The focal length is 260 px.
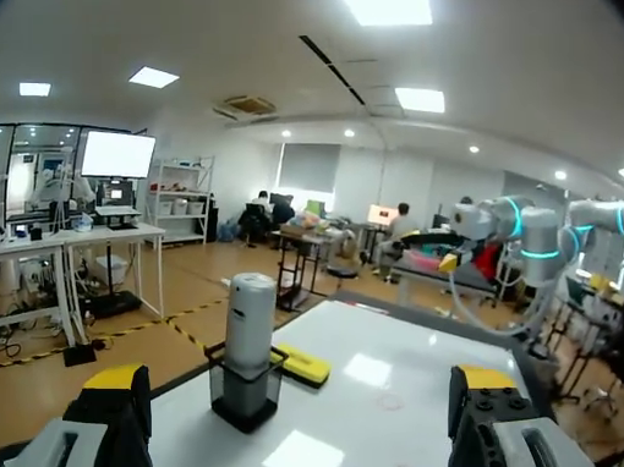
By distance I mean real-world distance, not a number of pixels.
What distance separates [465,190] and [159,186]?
5.369m

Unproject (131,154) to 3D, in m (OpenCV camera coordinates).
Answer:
(-1.425, -0.674, 1.641)

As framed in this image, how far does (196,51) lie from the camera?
211.2 cm

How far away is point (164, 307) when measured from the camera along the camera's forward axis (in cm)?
199.4

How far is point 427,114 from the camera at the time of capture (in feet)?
10.654

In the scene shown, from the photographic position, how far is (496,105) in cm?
227.0

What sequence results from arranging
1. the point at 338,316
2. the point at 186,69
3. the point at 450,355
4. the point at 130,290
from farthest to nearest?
the point at 186,69 > the point at 130,290 > the point at 338,316 > the point at 450,355

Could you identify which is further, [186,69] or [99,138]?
[186,69]

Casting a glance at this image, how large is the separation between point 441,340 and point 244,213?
5262mm

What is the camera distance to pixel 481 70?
1.738m

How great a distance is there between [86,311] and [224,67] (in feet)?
9.811

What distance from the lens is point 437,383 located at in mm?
394

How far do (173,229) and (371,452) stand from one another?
194.80 inches

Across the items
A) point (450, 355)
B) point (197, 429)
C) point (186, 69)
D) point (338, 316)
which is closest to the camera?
point (197, 429)

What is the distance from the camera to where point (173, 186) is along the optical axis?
4.203 meters

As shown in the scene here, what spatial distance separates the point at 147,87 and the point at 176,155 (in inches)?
63.70

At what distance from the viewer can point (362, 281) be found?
3.994m

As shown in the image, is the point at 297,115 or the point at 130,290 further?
the point at 297,115

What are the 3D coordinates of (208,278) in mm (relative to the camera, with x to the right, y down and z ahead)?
(-1267, 532, 2964)

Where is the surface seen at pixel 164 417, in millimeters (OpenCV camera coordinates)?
(-190, 233, 230)

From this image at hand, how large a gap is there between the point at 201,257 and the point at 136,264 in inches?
75.39

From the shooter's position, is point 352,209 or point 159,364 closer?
point 159,364

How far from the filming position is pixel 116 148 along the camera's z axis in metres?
1.520
